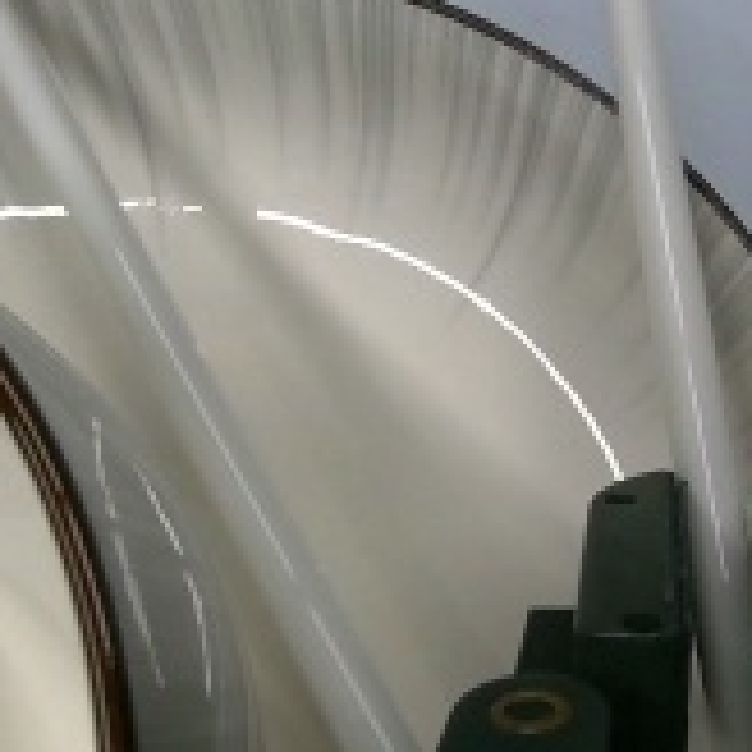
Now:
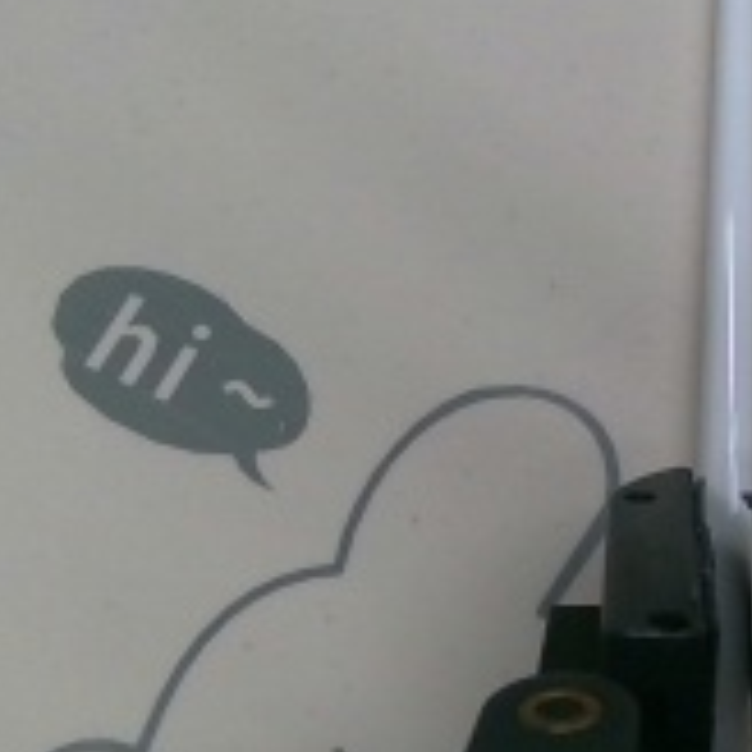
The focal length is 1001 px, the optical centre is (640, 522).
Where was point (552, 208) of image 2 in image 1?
out of view
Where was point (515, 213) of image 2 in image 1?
out of view
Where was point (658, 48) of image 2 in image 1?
out of view
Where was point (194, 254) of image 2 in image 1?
out of view
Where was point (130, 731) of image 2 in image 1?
out of view
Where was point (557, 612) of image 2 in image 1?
on the gripper
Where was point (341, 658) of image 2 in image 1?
out of view
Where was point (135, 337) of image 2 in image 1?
out of view
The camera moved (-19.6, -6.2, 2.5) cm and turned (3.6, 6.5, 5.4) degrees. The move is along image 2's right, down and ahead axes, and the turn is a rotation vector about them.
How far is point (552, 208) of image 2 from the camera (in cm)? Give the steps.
Same point in image 1: out of view, so can't triangulate
Depth ≈ 12.4 cm
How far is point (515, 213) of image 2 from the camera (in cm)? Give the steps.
Same point in image 1: out of view, so can't triangulate
Depth ≈ 12.4 cm
